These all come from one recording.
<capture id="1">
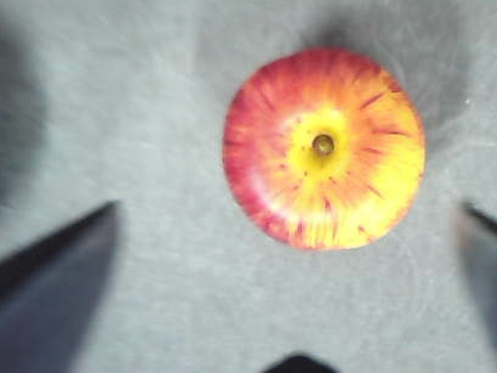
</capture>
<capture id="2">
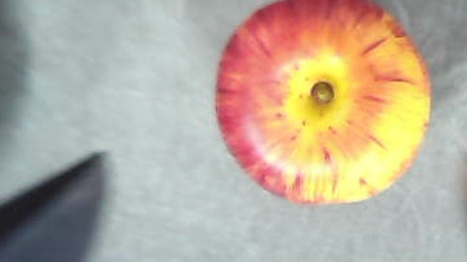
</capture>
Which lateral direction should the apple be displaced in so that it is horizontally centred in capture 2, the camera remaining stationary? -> Left
